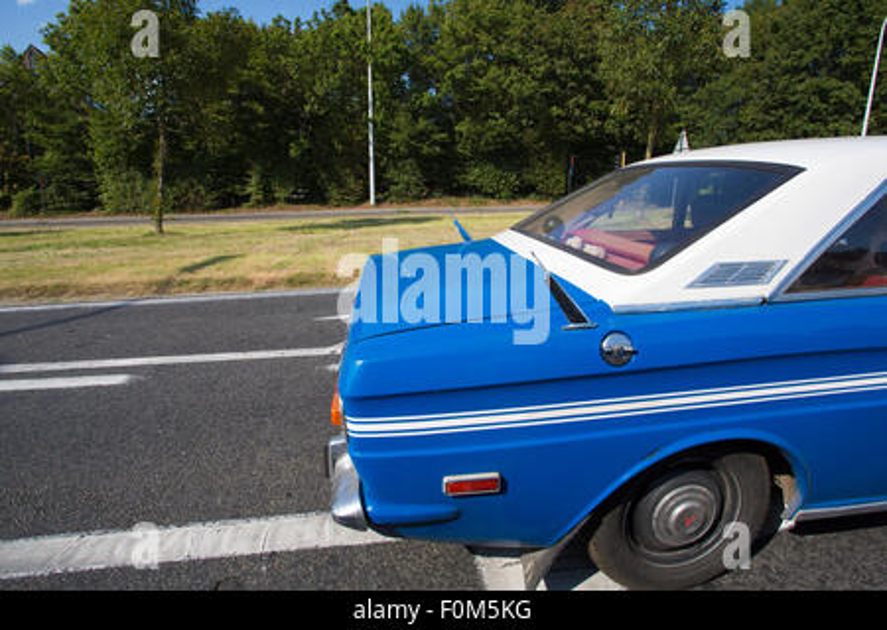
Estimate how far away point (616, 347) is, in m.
1.590
